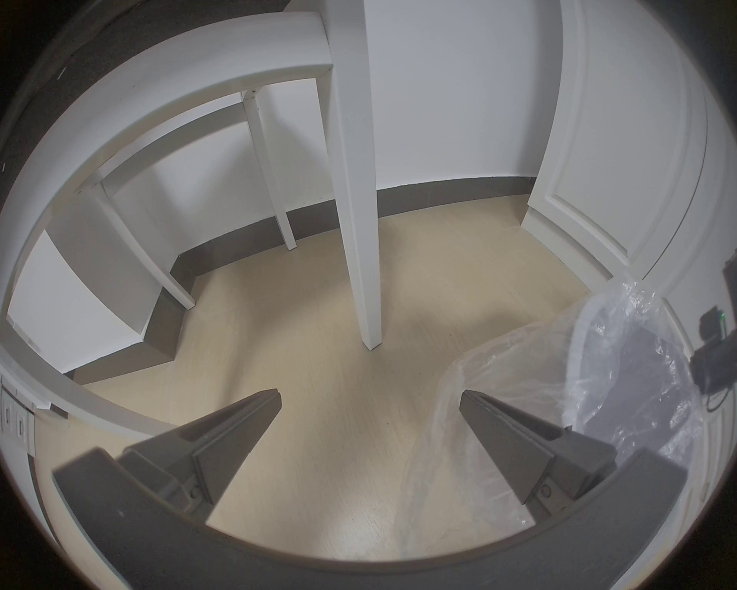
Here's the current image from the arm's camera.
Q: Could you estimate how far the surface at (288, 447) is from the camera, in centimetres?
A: 24.2 centimetres, roughly.
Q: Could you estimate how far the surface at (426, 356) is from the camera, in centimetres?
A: 32.5 centimetres, roughly.
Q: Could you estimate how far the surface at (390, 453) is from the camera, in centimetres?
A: 23.5 centimetres, roughly.
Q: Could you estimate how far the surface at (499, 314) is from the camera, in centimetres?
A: 36.3 centimetres, roughly.
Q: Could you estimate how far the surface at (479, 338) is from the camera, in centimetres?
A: 33.6 centimetres, roughly.
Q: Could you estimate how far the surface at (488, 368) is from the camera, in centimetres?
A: 29.2 centimetres, roughly.
